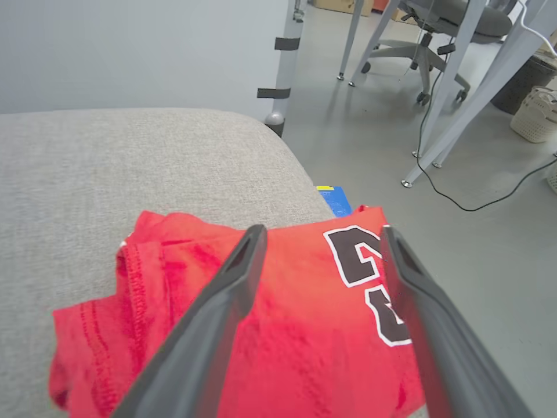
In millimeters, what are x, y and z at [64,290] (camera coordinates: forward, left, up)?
(193, 135, -52)

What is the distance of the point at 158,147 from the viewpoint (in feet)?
1.044

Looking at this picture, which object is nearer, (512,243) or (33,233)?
(33,233)

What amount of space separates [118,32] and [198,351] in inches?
20.01

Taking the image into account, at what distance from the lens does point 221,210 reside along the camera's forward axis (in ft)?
0.891

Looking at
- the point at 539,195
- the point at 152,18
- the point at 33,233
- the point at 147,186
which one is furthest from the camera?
the point at 539,195

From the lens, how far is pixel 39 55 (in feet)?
1.369

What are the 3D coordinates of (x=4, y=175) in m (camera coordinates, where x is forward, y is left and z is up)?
(0.249, 0.223, 0.027)

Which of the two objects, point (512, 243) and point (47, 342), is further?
point (512, 243)

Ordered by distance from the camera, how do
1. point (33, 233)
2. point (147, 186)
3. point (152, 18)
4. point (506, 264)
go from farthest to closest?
point (506, 264) > point (152, 18) > point (147, 186) > point (33, 233)

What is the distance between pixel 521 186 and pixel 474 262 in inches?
24.51

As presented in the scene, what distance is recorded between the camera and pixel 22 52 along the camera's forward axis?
1.339 feet

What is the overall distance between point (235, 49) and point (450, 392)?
555 millimetres

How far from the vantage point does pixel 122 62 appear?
0.459 m

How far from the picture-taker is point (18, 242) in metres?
0.209

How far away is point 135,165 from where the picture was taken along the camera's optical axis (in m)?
0.289

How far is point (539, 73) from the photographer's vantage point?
1373mm

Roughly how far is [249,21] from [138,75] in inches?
7.87

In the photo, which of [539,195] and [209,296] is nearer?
[209,296]

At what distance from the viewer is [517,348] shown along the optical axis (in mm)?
631

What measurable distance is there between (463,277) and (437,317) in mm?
839

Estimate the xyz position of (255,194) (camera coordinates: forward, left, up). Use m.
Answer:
(0.300, 0.023, 0.015)

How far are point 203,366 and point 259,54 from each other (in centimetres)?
55.3
